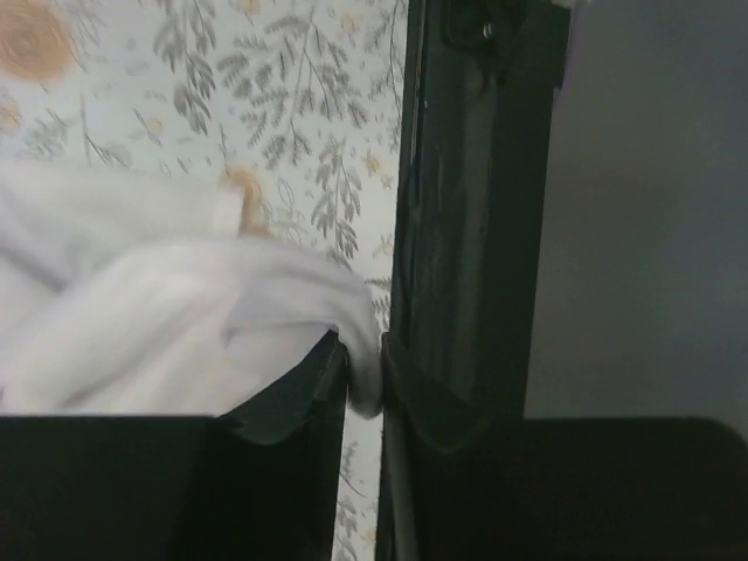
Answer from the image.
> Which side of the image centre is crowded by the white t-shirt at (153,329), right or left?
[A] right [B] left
[B] left
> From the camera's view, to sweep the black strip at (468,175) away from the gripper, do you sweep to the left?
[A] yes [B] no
[B] no
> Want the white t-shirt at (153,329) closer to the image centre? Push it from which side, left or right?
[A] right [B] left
[B] left
